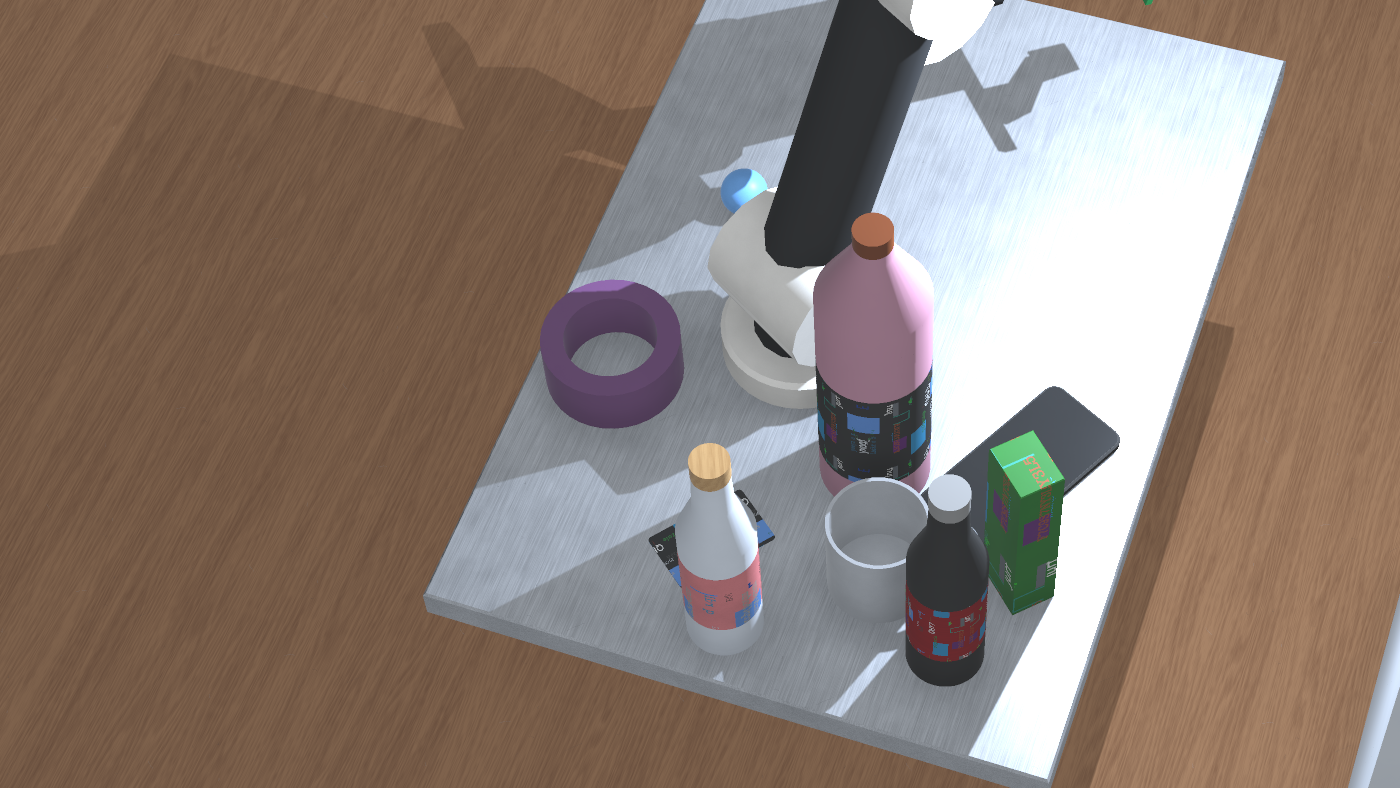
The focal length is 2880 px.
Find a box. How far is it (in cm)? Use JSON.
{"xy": [1023, 521], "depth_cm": 208.9}
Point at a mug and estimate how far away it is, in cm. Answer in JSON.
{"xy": [872, 546], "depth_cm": 223.9}
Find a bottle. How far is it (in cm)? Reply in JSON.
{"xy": [946, 589], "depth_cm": 205.4}
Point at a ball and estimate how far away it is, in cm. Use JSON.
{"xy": [741, 188], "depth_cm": 239.8}
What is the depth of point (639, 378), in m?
2.29
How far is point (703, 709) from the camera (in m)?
3.06
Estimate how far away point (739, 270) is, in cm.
224.8
